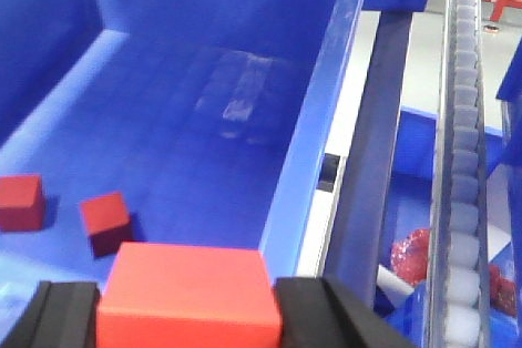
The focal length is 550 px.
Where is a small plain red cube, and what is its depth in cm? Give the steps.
Location: (18, 201)
Endpoints: (18, 175), (18, 231)
Size in pixels = 231 - 175 = 56 px
Real size ≈ 4.7 cm
Depth = focal length * real size / size in pixels = 550 * 4.7 / 56 = 46.2 cm
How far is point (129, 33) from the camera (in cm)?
69.3
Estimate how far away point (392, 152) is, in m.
0.516
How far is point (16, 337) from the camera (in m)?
0.092
